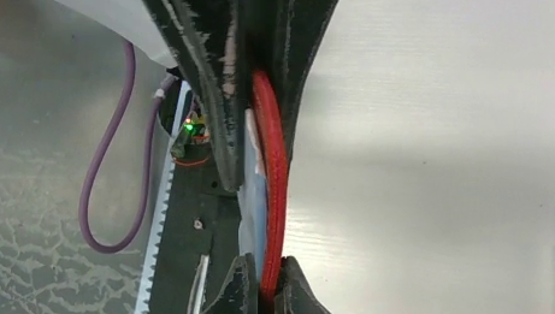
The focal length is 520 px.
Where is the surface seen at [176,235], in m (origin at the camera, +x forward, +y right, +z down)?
(0.496, -0.097, 0.076)

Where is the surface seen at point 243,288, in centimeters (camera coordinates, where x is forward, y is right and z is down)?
(11.3, -0.7, 2.9)

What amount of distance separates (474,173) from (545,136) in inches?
2.56

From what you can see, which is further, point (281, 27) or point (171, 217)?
point (171, 217)

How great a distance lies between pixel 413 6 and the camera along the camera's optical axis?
1.688 ft

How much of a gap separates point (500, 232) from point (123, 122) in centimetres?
38.5

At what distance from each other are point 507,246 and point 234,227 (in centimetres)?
23.6

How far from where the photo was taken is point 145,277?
0.492 m

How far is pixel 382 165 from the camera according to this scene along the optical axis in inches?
18.52

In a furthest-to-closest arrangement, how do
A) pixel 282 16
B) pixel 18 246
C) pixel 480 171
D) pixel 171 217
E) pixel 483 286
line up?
1. pixel 18 246
2. pixel 171 217
3. pixel 480 171
4. pixel 483 286
5. pixel 282 16

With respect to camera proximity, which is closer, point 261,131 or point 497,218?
point 261,131

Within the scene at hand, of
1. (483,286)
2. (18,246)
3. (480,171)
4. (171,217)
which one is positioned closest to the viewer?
(483,286)

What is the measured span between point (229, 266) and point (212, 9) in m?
0.374

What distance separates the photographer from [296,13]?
12.9 cm

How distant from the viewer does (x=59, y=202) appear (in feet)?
1.793

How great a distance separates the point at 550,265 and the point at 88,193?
43.6 centimetres

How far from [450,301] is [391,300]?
47 millimetres

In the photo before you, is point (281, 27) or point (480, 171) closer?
point (281, 27)

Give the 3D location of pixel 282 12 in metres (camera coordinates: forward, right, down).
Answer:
(0.128, 0.001, -0.034)

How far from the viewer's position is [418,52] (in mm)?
497

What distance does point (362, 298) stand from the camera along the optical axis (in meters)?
0.435

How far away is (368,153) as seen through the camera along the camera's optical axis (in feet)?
1.567

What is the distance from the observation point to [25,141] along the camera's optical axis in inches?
23.09
